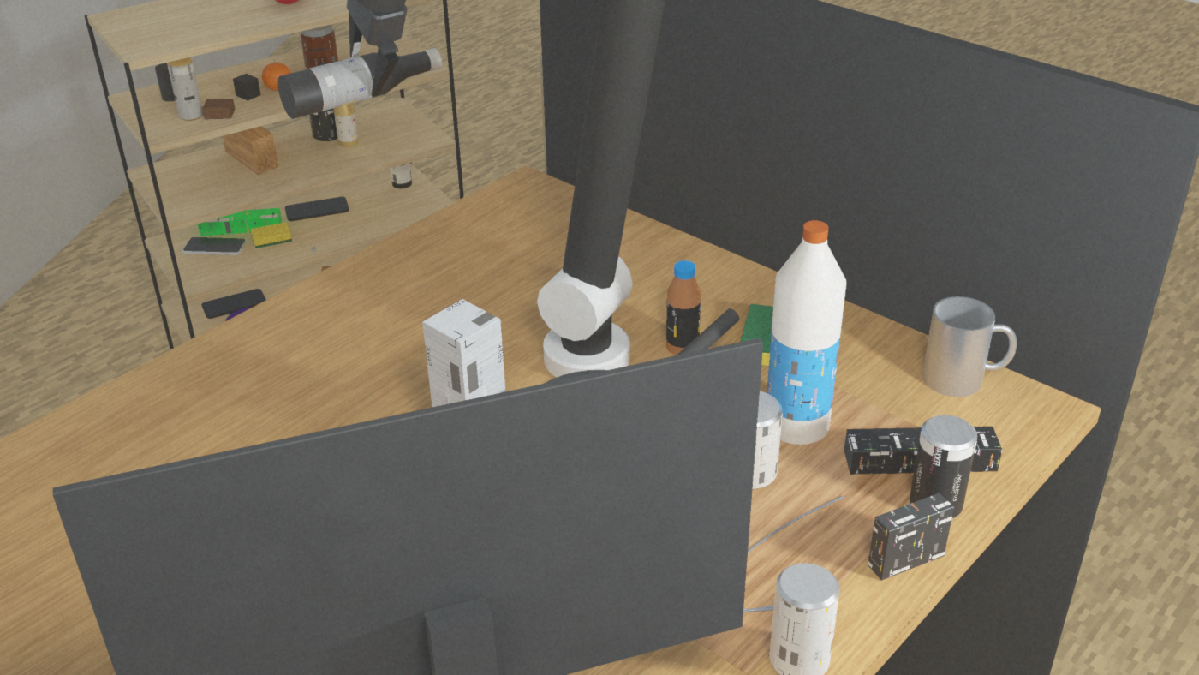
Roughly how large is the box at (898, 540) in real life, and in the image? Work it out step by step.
True size ≈ 10.2 cm
Endpoints: (870, 552), (950, 520)
Size in pixels = √((950 − 870)² + (552 − 520)²) = 86 px
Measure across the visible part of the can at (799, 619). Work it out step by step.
True size ≈ 6.3 cm
Endpoints: (773, 617), (834, 623)
Size in pixels = √((834 − 773)² + (623 − 617)²) = 61 px
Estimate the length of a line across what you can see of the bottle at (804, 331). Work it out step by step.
True size ≈ 8.6 cm
Endpoints: (771, 328), (839, 336)
Size in pixels = √((839 − 771)² + (336 − 328)²) = 68 px
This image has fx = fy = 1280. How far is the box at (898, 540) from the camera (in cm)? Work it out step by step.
Depth = focal length × true size ÷ size in pixels = 1280 × 10.2 ÷ 86 = 151.8 cm
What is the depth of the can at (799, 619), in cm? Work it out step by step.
Depth = focal length × true size ÷ size in pixels = 1280 × 6.3 ÷ 61 = 132.2 cm
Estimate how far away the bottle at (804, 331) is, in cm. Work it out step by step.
Depth = focal length × true size ÷ size in pixels = 1280 × 8.6 ÷ 68 = 161.9 cm
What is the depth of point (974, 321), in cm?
180.8
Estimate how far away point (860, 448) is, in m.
1.65
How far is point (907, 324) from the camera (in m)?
2.02
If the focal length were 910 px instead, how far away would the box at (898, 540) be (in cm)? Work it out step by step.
Depth = focal length × true size ÷ size in pixels = 910 × 10.2 ÷ 86 = 107.9 cm
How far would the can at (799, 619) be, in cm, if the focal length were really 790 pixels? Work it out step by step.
Depth = focal length × true size ÷ size in pixels = 790 × 6.3 ÷ 61 = 81.6 cm
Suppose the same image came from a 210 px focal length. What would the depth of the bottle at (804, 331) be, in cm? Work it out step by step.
Depth = focal length × true size ÷ size in pixels = 210 × 8.6 ÷ 68 = 26.6 cm
